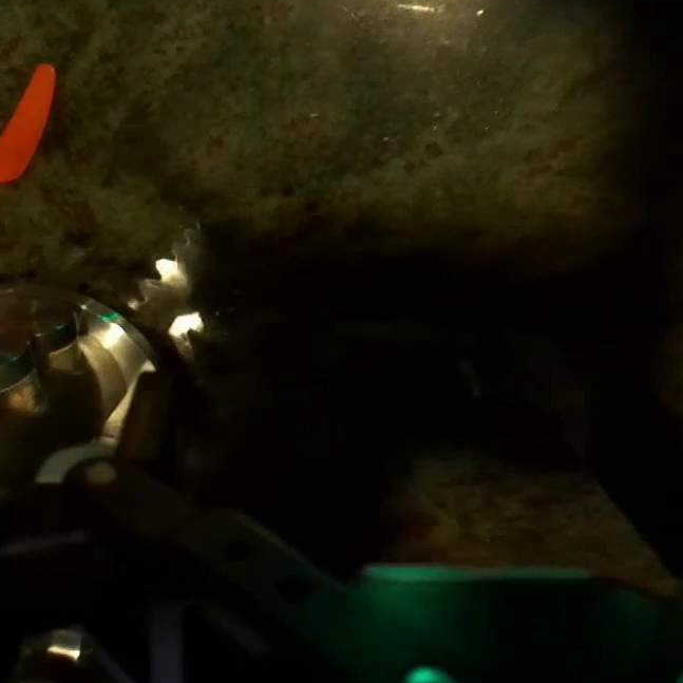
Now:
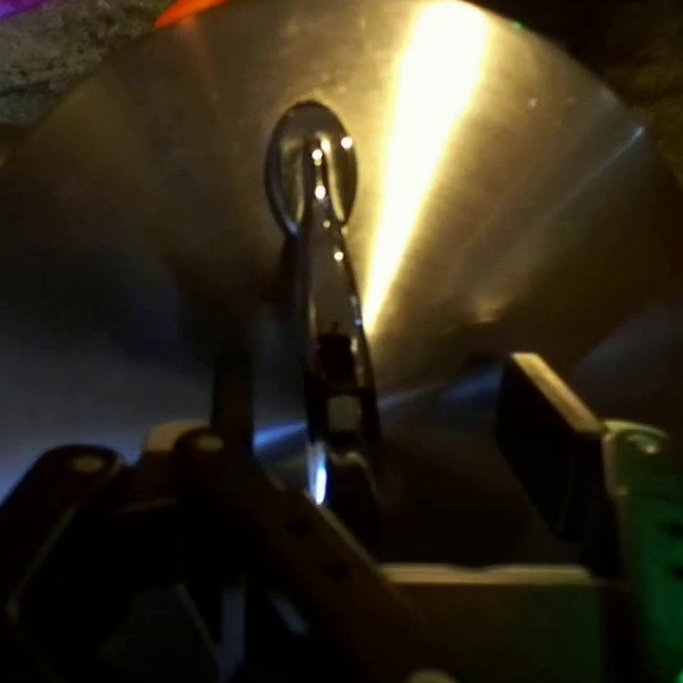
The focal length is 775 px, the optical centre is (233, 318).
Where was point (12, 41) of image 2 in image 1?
out of view
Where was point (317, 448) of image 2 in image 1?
out of view
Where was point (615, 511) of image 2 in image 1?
on the gripper
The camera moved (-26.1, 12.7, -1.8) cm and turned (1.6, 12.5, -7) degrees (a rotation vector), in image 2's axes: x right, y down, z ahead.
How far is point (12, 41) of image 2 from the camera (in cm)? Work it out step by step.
Same point in image 1: out of view, so can't triangulate
Estimated depth ≈ 46.7 cm
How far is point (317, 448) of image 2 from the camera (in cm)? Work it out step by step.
Same point in image 1: out of view, so can't triangulate
Estimated depth ≈ 15.7 cm
